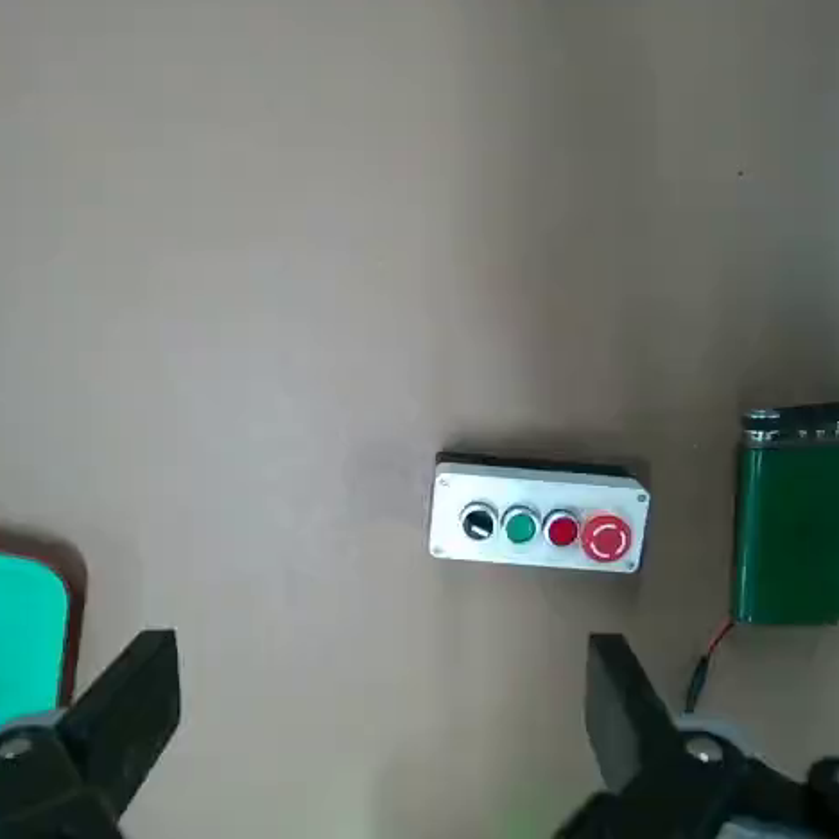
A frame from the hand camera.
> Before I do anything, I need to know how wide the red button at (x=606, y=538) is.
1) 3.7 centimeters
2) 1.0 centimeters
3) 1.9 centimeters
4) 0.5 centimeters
1)
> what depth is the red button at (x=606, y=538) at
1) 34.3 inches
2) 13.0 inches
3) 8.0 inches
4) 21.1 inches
4)
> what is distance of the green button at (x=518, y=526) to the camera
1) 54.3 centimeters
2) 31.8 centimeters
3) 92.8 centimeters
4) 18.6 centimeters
1)
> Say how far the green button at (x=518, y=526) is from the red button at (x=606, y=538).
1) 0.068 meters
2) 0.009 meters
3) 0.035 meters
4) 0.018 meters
1)
